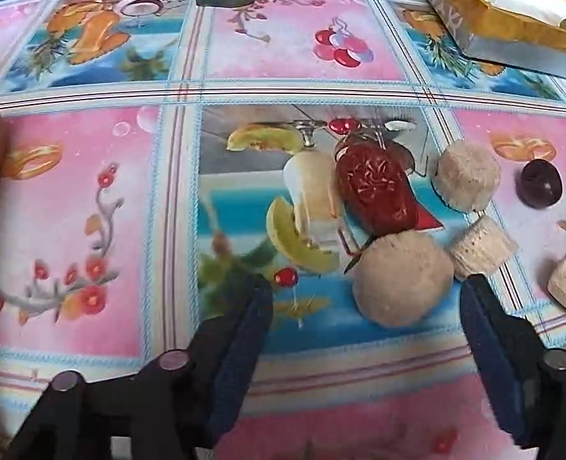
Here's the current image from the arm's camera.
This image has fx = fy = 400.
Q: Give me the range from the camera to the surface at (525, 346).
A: 74 mm
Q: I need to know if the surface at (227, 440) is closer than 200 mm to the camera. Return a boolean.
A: true
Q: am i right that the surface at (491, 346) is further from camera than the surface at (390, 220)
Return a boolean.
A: false
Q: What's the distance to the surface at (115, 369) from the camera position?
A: 130 mm
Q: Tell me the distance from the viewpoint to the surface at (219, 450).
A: 119 mm
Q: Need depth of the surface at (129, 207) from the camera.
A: 165 mm
